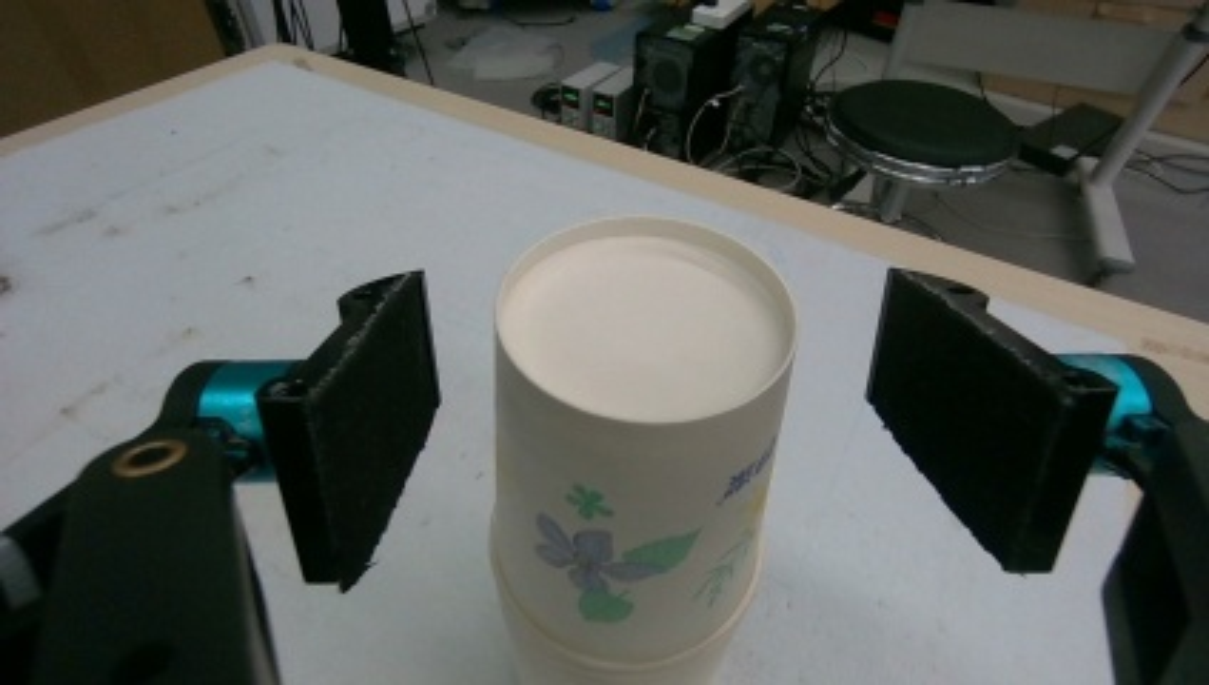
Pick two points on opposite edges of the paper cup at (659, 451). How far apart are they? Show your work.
True size ≈ 5.2 cm
Edge pixels: (496, 447), (773, 454)
Size in the image = √((773 - 496)² + (454 - 447)²) = 277 px
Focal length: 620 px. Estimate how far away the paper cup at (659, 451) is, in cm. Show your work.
Distance from the camera = focal length × true size / size in the image = 620 × 5.2 / 277 = 11.6 cm
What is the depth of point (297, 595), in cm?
25.5
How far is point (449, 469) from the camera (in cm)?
30.0
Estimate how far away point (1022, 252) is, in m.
1.575
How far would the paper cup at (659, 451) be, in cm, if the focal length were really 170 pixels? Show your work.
Distance from the camera = focal length × true size / size in the image = 170 × 5.2 / 277 = 3.2 cm
